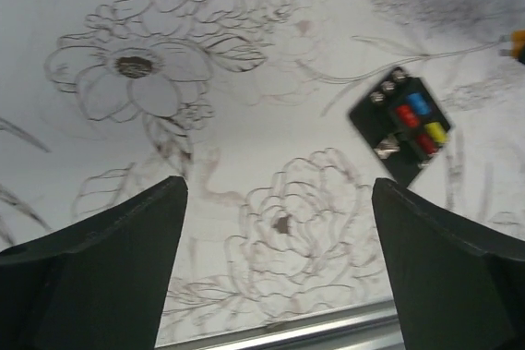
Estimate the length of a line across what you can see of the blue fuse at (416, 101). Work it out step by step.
True size: about 2.1 cm
Edges: (411, 93), (425, 114)
Size in pixels = sqrt((425 - 411)^2 + (114 - 93)^2) = 25 px
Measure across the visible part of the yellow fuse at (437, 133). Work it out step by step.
True size: about 2.0 cm
Edges: (431, 123), (444, 143)
Size in pixels = sqrt((444 - 431)^2 + (143 - 123)^2) = 24 px
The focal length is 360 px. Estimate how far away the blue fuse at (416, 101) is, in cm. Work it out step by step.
Depth = focal length * true size / size in pixels = 360 * 2.1 / 25 = 30.2 cm
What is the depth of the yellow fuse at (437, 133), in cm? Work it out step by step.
Depth = focal length * true size / size in pixels = 360 * 2.0 / 24 = 30.0 cm
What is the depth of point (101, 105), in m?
0.23
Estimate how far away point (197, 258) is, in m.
0.25
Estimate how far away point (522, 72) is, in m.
0.38
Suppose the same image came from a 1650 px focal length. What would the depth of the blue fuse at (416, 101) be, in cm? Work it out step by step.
Depth = focal length * true size / size in pixels = 1650 * 2.1 / 25 = 138.6 cm
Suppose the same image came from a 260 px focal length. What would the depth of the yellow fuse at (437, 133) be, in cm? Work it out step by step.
Depth = focal length * true size / size in pixels = 260 * 2.0 / 24 = 21.7 cm
